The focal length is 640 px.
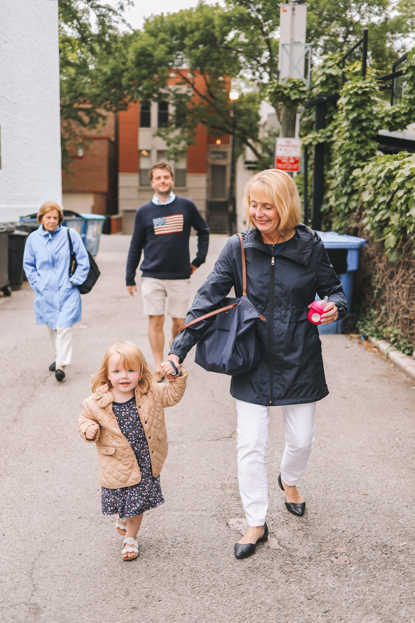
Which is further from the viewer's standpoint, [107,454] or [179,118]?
[179,118]

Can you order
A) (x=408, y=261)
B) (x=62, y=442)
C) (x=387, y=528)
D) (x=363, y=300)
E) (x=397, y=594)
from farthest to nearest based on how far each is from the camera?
(x=363, y=300), (x=408, y=261), (x=62, y=442), (x=387, y=528), (x=397, y=594)

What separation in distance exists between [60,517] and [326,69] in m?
10.1

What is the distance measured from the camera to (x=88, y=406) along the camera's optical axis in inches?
117

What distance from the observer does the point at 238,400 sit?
3196 mm

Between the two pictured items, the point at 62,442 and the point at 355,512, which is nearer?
the point at 355,512

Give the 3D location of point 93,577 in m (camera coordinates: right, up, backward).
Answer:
(-0.53, -1.24, -2.96)

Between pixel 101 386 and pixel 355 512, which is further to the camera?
pixel 355 512

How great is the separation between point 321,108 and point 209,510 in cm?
939

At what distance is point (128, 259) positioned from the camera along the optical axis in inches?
253

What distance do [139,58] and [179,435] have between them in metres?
27.0

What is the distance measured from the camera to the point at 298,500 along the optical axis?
3.61 meters

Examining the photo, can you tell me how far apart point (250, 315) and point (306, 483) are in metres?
1.54

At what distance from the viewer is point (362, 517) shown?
356 centimetres

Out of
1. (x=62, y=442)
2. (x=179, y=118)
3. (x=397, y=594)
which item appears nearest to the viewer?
(x=397, y=594)

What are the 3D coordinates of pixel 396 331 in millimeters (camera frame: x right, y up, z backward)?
(2139, -229, -7199)

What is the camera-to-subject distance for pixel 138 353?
2.98m

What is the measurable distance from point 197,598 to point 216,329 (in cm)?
122

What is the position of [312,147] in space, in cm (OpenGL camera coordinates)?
(196, 305, -1196)

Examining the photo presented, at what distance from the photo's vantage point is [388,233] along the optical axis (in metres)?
7.16

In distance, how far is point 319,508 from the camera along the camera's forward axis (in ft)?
12.1

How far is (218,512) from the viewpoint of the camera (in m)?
3.62

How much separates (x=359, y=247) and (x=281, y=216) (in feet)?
17.9
